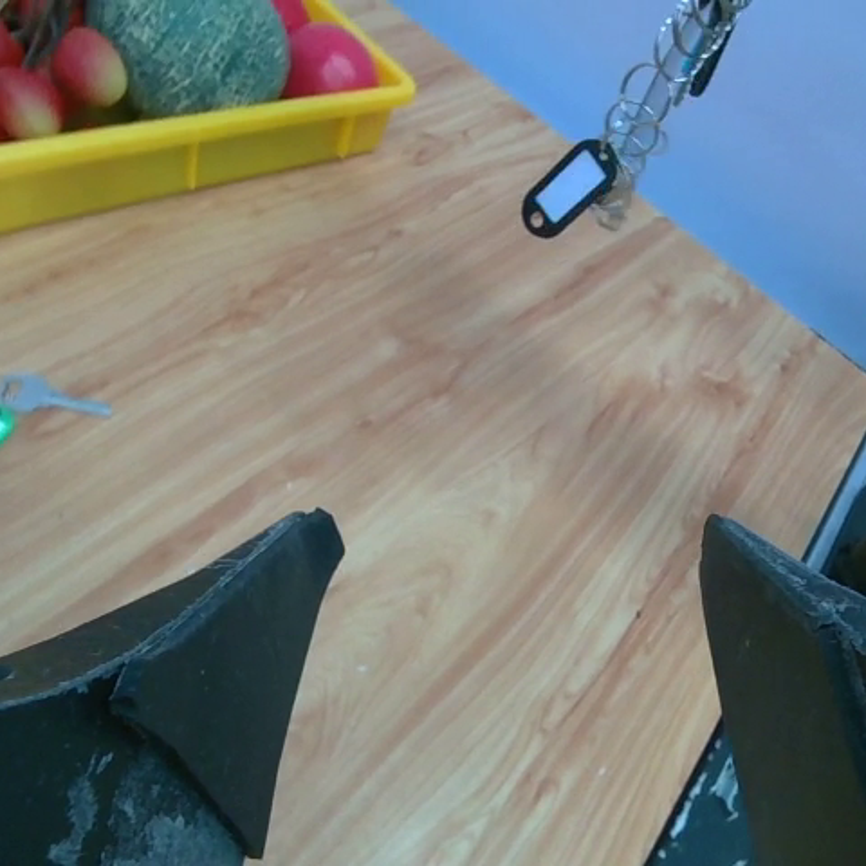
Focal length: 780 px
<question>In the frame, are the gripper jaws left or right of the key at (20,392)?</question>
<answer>Right.</answer>
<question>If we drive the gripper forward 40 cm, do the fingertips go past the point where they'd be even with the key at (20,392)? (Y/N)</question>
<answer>Y.</answer>
